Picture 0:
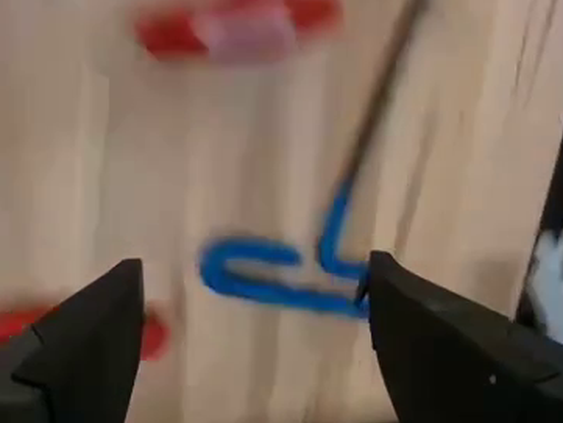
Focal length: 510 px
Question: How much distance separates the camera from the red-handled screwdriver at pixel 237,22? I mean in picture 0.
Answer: 19.2 cm.

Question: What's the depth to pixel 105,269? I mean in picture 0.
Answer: 21.1 cm.

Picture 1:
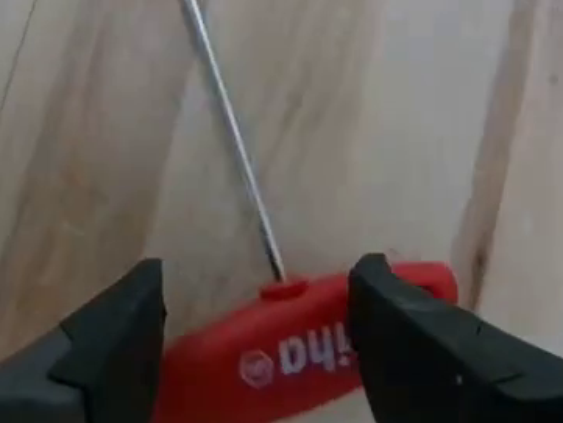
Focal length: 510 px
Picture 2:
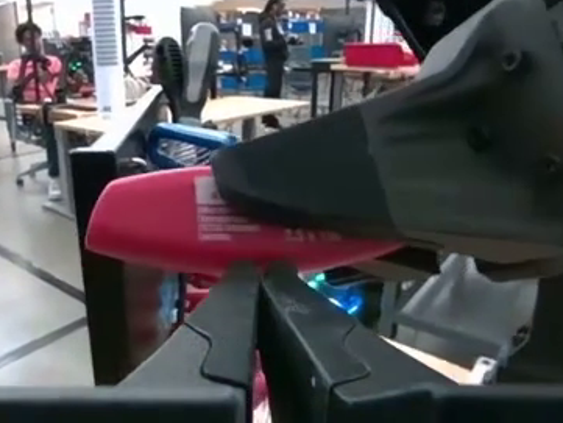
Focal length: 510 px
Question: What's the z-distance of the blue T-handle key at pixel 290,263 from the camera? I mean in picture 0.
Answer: 24.3 cm.

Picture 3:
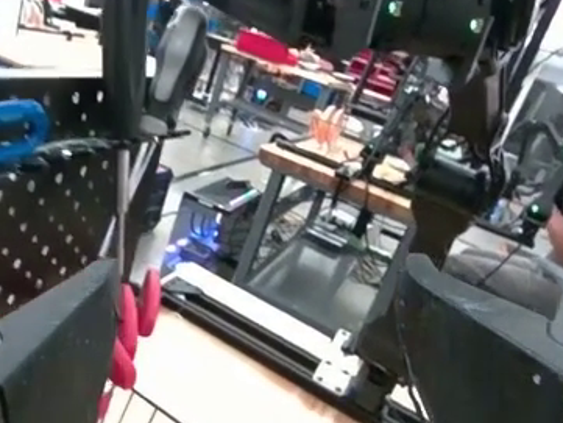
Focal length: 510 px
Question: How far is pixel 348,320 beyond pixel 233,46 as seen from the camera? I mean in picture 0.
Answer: 7.1 cm.

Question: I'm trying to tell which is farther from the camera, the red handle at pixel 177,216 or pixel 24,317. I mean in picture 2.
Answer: Pixel 24,317.

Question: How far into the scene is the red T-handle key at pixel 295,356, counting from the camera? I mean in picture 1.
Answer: 10.3 cm.

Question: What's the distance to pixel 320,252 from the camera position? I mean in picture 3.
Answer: 326.2 cm.

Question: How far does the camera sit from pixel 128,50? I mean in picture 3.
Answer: 28.5 cm.

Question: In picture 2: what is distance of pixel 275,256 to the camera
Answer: 11.3 cm.

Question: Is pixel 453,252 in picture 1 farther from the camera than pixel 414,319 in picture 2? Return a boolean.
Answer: False

